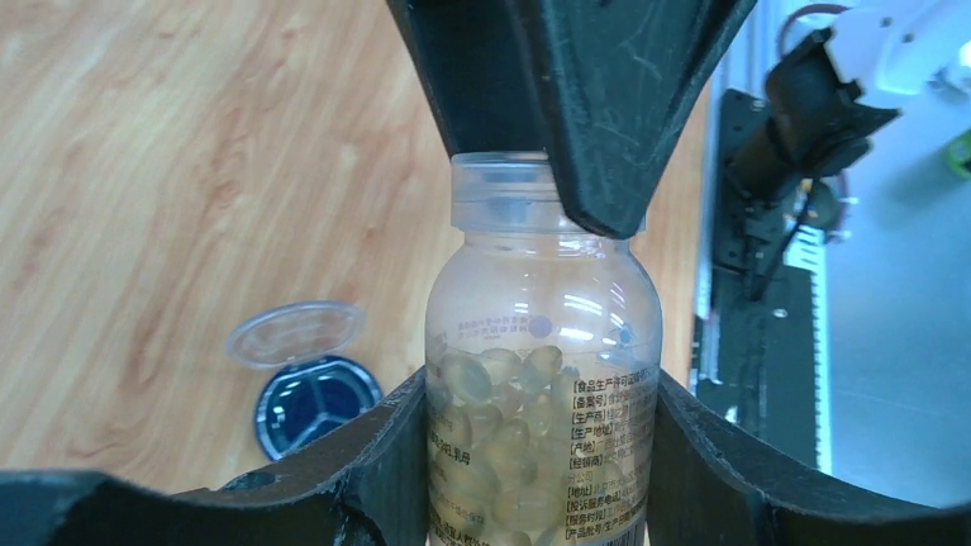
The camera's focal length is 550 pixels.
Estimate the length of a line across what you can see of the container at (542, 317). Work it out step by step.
Actual size ≈ 4.6 cm
Edges: (427, 380), (656, 380)
Apparent size = 656 - 427 = 229 px
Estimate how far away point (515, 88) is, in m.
0.12
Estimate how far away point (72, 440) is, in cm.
30.3
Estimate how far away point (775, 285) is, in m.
0.48
